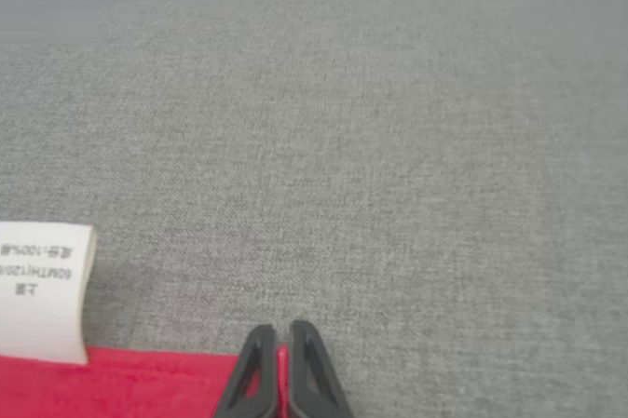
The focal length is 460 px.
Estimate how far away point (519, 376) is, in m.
0.093
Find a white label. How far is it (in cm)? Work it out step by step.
Position in the image: (38, 258)
Opposite edges: (29, 357), (39, 222)
Size in pixels = sqrt((39 - 29)**2 + (357 - 222)**2) = 135 px
Actual size ~ 3.1 cm
Depth = focal length * actual size / size in pixels = 460 * 3.1 / 135 = 10.6 cm
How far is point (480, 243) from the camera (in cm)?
11.3
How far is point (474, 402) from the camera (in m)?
0.092
